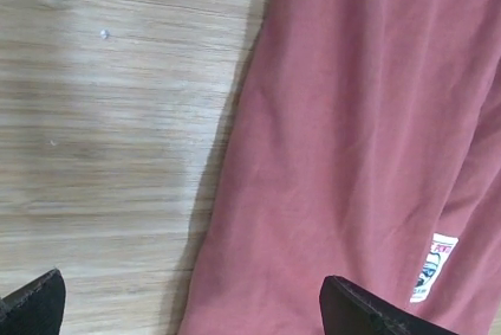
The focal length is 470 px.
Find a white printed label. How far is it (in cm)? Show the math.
Pixel: (443, 244)
Edges: (422, 301), (446, 237)
Span in the image = √((446 − 422)² + (301 − 237)²) = 68 px
Physical span ≈ 4.0 cm
Depth = focal length × physical span / span in the image = 470 × 4.0 / 68 = 27.6 cm
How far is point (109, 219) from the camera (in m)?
0.189
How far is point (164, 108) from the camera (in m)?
0.181
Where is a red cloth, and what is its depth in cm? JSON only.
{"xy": [411, 100], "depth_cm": 21.7}
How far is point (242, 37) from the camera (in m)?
0.183
